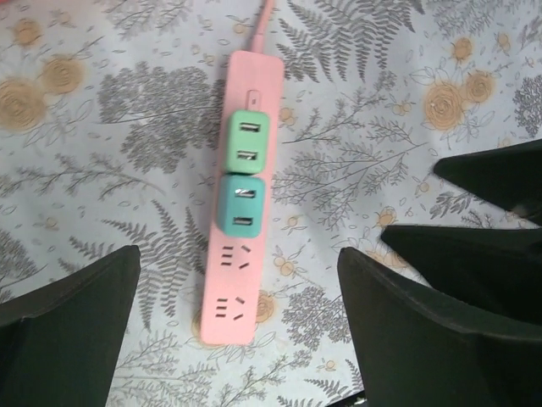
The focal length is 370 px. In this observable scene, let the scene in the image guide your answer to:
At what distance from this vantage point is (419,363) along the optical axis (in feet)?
0.28

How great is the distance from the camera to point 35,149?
270 mm

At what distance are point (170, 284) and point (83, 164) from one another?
0.12 m

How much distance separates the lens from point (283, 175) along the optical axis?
31.9cm

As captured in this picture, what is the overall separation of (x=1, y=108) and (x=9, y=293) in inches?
5.68

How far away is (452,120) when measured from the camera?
355mm

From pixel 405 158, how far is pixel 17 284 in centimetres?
34.9

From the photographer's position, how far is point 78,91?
0.901ft

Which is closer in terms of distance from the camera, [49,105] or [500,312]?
[500,312]

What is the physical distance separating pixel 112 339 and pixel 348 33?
1.014ft

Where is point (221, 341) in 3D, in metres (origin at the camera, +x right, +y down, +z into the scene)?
(-0.040, 0.110, 0.287)

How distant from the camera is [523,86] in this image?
1.217 feet

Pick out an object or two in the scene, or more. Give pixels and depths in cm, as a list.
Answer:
- pink power strip (238, 280): 28.7 cm
- teal plug (240, 207): 23.6 cm
- light green plug (250, 142): 23.6 cm

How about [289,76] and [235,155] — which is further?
[289,76]

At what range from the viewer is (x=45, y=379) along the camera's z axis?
0.08m

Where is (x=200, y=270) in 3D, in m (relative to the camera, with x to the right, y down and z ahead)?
(-0.061, 0.057, 0.307)

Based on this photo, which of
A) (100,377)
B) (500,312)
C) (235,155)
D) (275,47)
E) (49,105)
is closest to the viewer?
(100,377)

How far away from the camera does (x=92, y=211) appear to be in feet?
0.93
